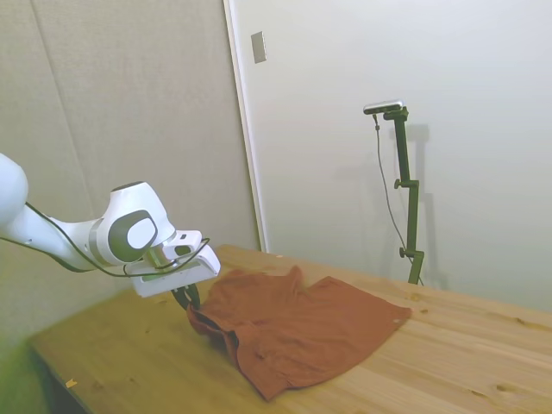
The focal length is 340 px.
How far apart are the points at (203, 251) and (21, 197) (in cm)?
34.7
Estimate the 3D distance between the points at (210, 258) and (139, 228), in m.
0.17
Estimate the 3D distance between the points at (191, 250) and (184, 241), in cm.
2.5
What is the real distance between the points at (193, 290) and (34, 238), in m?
0.33
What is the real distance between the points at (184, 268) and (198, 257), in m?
0.05
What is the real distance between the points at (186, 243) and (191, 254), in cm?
2.6
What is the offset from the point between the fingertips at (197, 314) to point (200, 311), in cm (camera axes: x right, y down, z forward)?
0.8, -0.9, -0.8
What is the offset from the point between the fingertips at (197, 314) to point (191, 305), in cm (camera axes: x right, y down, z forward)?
-0.9, -2.7, -2.3
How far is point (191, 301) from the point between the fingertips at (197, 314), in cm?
4.8
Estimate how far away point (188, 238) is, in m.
0.74
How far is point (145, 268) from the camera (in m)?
0.76
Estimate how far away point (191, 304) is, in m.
0.80
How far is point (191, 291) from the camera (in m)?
0.78
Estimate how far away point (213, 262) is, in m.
0.75
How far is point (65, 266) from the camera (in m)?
0.66
